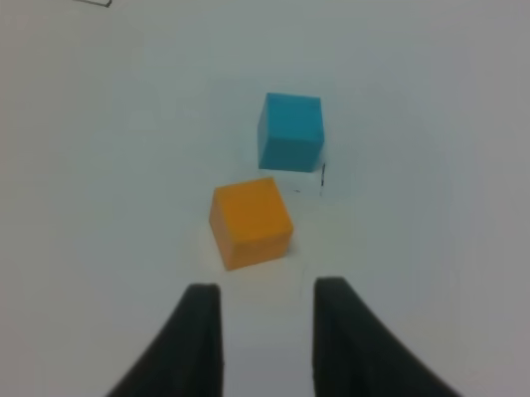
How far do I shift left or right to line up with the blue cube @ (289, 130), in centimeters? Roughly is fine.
3 centimetres right
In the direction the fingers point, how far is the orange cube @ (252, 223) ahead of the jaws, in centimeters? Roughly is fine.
23 centimetres
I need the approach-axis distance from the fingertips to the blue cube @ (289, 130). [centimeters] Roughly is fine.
29 centimetres
